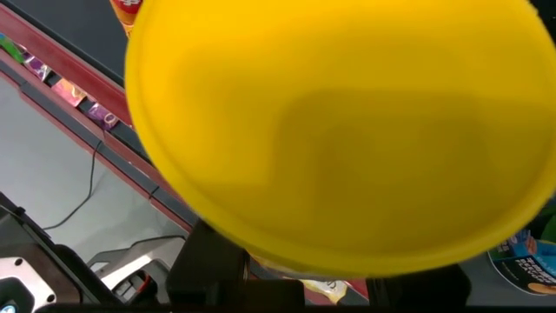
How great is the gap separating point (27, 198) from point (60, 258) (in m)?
1.20

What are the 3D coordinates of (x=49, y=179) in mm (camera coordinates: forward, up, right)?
(1242, -93, -1003)

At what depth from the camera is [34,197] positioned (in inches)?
47.78

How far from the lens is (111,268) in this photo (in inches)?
34.91

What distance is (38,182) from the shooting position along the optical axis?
4.068ft

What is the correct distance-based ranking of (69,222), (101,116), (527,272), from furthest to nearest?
(69,222) > (101,116) > (527,272)

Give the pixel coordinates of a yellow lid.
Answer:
(348, 130)

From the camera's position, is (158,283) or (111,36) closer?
(111,36)

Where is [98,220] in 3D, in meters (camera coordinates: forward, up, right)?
(1.176, -0.258, -0.744)

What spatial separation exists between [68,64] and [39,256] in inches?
9.34

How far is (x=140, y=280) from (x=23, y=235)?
66.5 centimetres

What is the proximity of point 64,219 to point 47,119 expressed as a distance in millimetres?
473

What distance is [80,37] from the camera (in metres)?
0.37

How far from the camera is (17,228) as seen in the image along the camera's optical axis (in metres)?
0.35

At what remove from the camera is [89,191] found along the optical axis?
3.995ft

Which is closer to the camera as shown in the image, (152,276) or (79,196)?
(152,276)

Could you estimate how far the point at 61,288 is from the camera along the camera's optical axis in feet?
1.04

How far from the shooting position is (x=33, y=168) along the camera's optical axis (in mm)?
1264
